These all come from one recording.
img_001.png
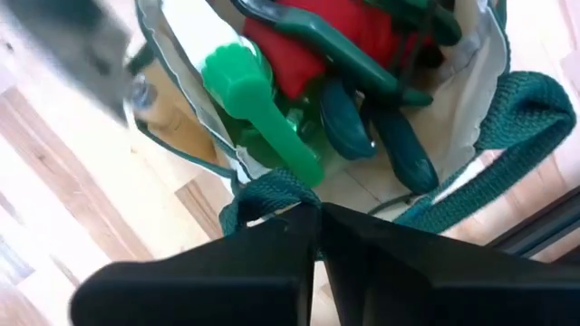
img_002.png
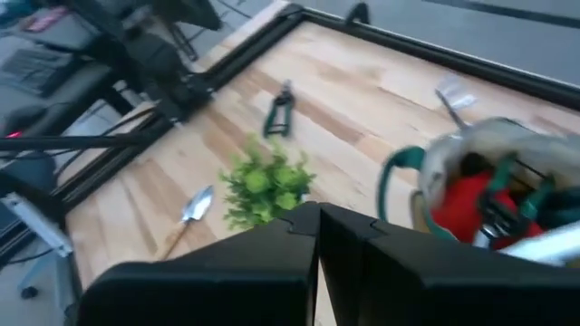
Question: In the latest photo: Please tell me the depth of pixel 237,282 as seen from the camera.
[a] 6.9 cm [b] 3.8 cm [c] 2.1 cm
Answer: [b] 3.8 cm

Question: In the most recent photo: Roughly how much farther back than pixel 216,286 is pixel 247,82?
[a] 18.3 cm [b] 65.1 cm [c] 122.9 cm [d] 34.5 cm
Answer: [b] 65.1 cm

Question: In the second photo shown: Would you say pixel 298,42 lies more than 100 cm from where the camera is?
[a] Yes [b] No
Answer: [b] No

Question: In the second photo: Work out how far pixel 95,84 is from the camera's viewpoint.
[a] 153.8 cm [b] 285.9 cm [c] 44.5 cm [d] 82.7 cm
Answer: [d] 82.7 cm

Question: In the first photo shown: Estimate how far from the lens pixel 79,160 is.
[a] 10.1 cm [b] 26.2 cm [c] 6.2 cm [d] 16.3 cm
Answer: [b] 26.2 cm

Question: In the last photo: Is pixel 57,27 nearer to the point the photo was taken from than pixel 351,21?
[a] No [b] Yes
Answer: [a] No

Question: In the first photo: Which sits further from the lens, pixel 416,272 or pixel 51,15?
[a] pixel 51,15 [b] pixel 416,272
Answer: [a] pixel 51,15

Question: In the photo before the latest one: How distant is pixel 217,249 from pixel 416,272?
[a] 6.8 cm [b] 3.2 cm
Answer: [b] 3.2 cm

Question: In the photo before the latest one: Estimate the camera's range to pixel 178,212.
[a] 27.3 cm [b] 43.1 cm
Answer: [a] 27.3 cm

